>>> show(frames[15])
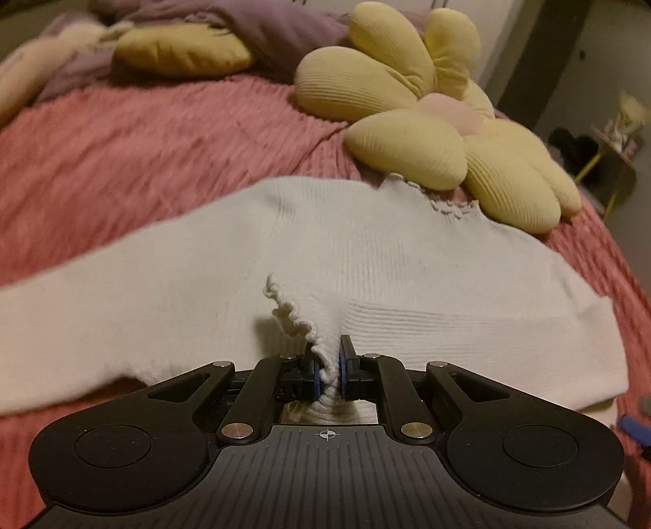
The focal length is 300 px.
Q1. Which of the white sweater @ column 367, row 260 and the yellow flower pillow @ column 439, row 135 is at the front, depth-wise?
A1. The white sweater

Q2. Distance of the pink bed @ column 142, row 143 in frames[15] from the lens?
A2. ~28.2 centimeters

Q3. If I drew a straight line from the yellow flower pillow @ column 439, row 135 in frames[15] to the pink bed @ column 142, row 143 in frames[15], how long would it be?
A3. ~34.8 centimeters

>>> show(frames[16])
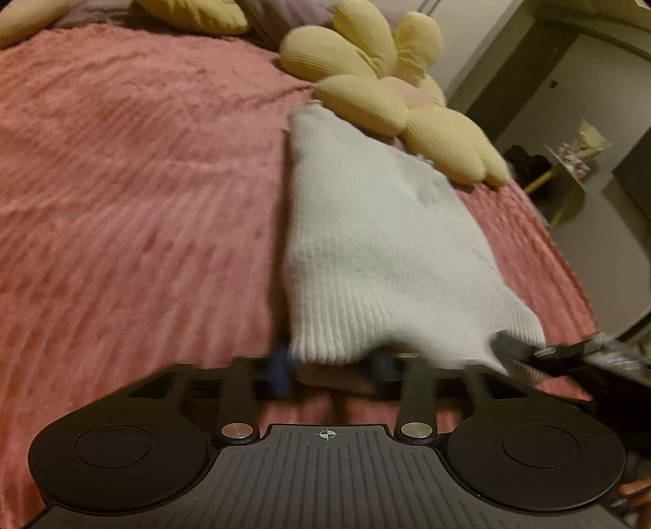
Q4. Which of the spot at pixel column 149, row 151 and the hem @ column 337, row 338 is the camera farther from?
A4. The spot at pixel column 149, row 151

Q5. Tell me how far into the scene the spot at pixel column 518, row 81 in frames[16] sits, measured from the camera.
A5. ~242.9 centimeters

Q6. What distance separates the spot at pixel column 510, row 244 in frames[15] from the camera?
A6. ~29.4 centimeters

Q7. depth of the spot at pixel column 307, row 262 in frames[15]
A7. ~20.9 centimeters

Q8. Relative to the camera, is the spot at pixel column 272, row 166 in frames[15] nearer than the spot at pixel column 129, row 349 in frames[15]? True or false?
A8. False

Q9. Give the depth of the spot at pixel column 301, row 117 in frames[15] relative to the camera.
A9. ~39.5 centimeters

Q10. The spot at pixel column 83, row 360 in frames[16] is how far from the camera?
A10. ~10.3 centimeters

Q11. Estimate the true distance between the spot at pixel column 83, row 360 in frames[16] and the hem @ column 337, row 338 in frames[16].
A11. ~12.0 centimeters

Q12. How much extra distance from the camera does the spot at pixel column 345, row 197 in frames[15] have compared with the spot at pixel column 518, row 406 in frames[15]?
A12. ~20.5 centimeters

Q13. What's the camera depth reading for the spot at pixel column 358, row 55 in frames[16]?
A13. ~48.3 centimeters

